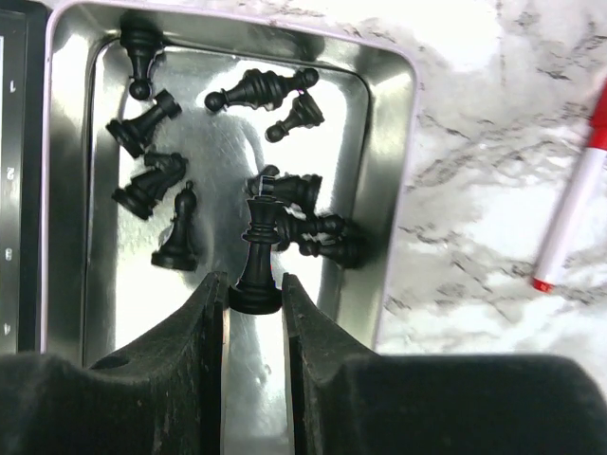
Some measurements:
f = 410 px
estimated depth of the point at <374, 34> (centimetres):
17.8
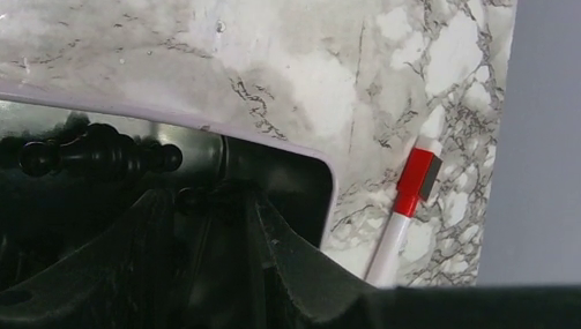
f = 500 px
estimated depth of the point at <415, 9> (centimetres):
23.5
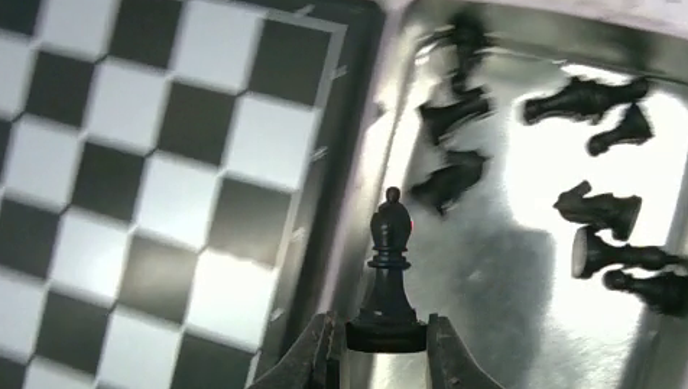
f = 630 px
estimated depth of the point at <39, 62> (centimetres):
27.9
